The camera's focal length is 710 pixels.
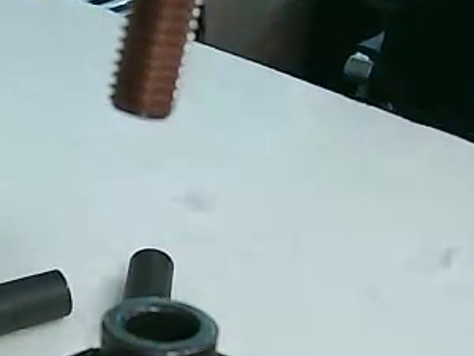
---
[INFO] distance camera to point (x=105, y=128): 394 mm
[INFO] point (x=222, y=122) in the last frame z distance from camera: 426 mm
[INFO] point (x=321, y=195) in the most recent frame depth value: 375 mm
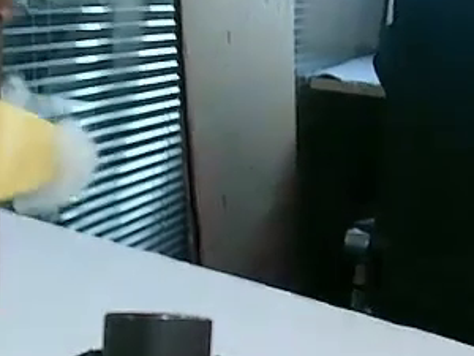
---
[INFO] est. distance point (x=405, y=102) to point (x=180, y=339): 714 mm
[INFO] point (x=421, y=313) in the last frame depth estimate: 841 mm
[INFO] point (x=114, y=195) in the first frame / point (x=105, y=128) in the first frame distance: 67 mm
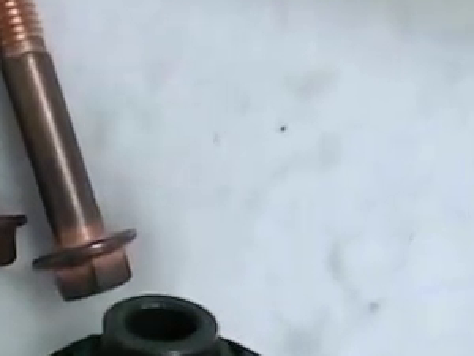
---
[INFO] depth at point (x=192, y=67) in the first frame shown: 489 mm
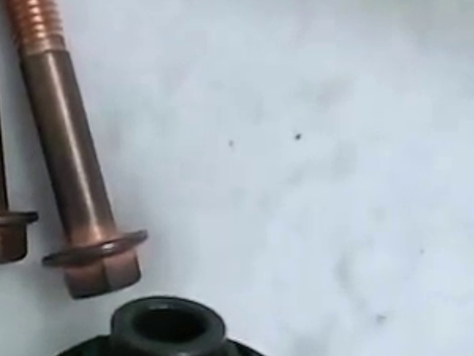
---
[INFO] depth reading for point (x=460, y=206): 151 mm
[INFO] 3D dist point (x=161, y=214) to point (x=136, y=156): 13 mm
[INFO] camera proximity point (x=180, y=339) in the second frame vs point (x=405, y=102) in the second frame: point (x=180, y=339) in the second frame
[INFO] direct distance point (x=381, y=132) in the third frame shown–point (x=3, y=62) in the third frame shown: 75 mm
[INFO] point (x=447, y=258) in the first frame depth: 346 mm
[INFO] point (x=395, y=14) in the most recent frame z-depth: 148 mm
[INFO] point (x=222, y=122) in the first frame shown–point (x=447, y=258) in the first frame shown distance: 153 mm
